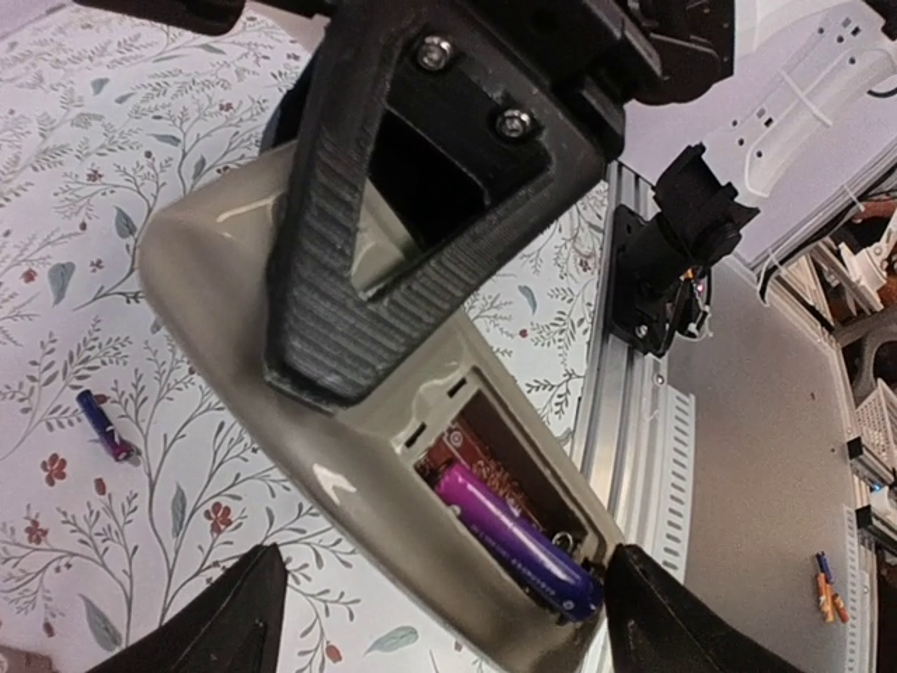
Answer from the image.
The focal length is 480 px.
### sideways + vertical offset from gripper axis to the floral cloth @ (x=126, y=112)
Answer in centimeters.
left 27.4 centimeters, then up 12.1 centimeters

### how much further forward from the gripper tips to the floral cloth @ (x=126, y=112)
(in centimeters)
approx. 30.5 centimeters

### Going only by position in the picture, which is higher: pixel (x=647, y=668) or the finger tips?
the finger tips

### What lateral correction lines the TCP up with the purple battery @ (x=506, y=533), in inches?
right 0.4 inches

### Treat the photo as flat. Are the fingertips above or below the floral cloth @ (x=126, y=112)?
below

